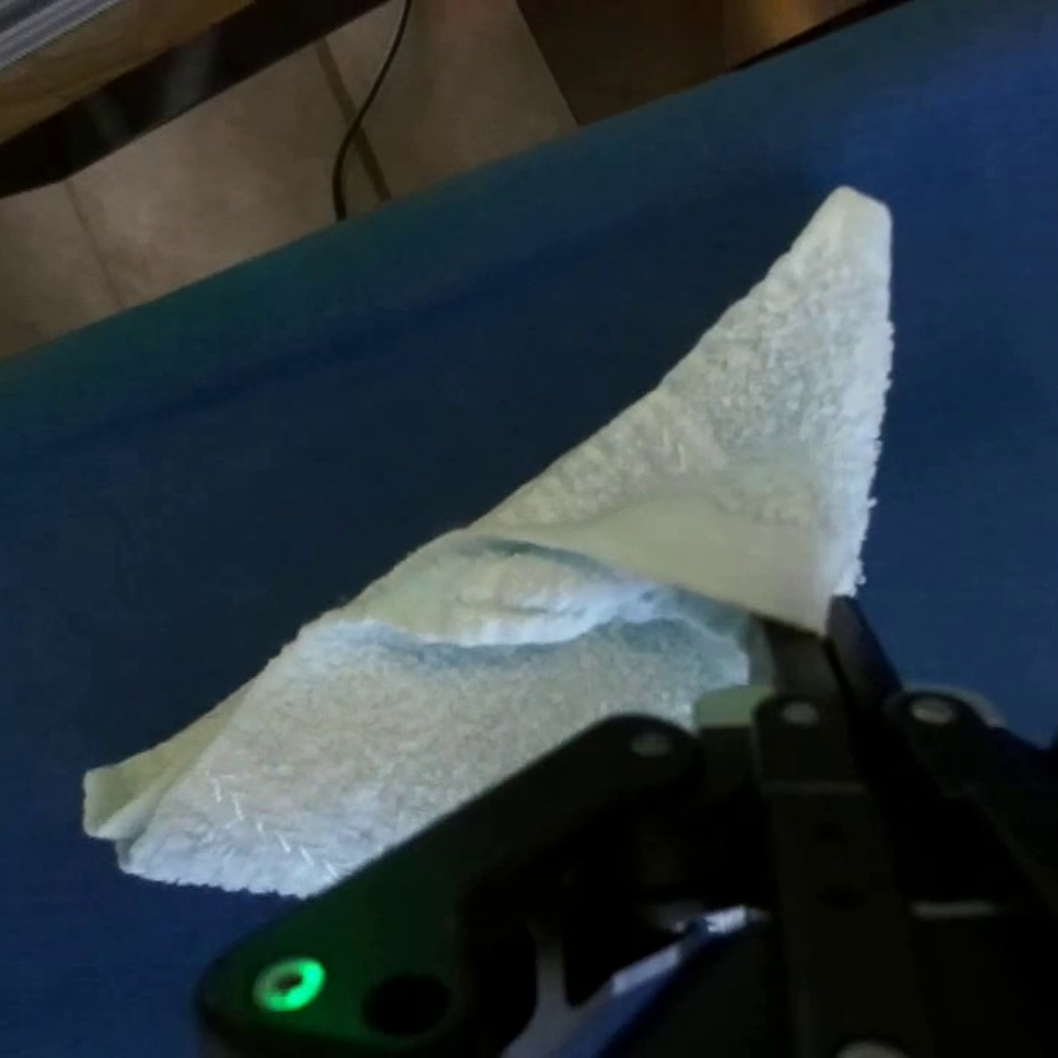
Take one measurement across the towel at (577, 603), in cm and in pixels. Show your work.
True span ~ 16.2 cm
Edge pixels: (214, 886), (891, 359)
Apparent span = sqrt((891 - 214)**2 + (886 - 359)**2) = 858 px
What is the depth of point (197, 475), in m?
0.247
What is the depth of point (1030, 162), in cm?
22.1
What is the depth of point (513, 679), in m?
0.198
